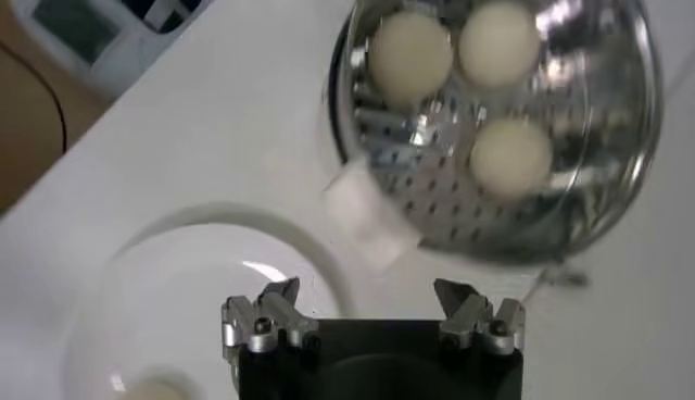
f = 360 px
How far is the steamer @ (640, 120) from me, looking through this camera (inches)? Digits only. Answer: 12
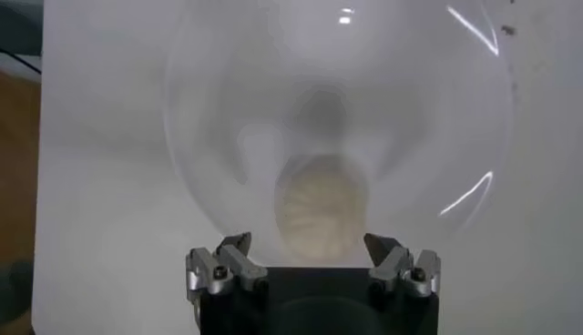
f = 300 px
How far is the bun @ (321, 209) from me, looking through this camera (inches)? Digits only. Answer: 12
